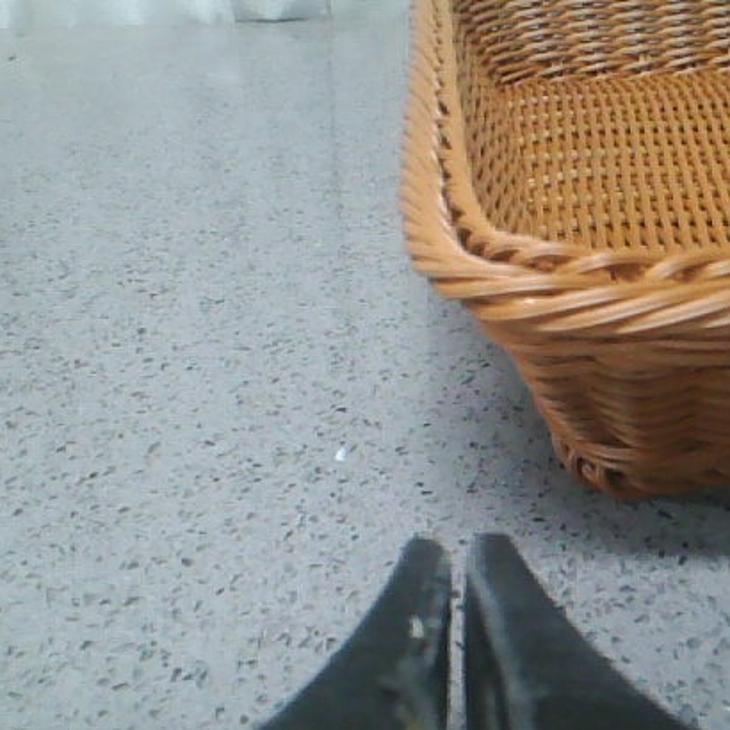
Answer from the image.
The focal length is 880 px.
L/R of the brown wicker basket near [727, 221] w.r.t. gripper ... right
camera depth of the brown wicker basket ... 29 centimetres
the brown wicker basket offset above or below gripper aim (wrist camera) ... 2 centimetres up
